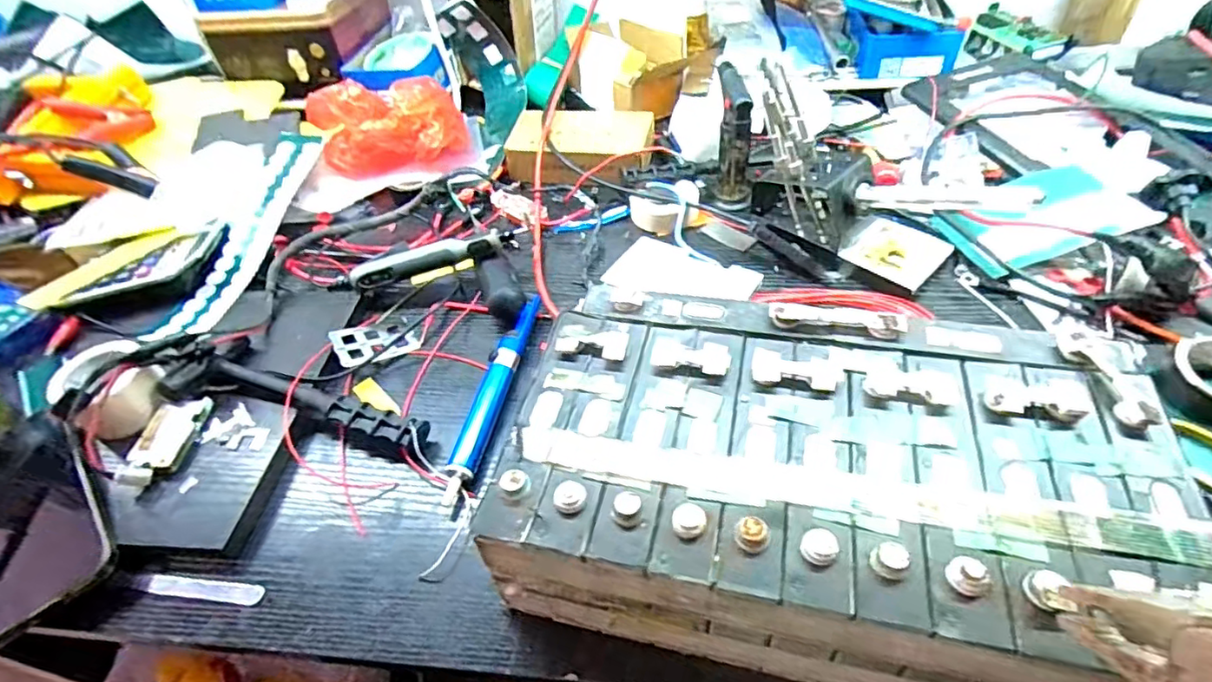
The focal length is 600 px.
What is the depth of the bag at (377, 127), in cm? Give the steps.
Edge pixels: (322, 152), (464, 118)
True size across the view ≈ 16.0 cm
Apparent size = √((464 − 322)² + (152 − 118)²) = 146 px
Distance from the camera = focal length × true size / apparent size = 600 × 16.0 / 146 = 65.8 cm
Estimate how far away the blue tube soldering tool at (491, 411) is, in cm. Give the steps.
Edge pixels: (531, 296), (446, 508)
True size across the view ≈ 17.1 cm
Apparent size = √((531 − 446)² + (508 − 296)²) = 228 px
Distance from the camera = focal length × true size / apparent size = 600 × 17.1 / 228 = 45.0 cm
